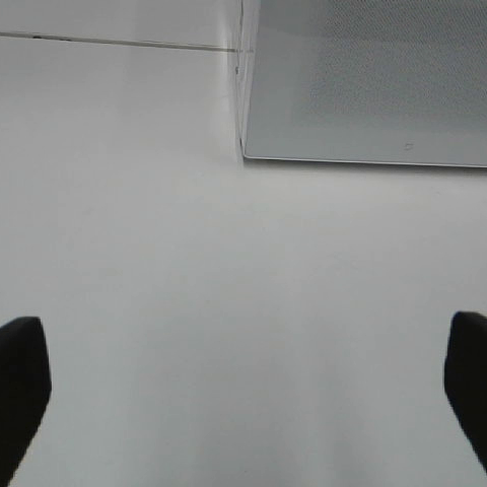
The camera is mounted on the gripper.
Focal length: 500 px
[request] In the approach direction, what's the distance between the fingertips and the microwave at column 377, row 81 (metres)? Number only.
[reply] 0.370
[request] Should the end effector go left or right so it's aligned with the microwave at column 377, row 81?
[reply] right
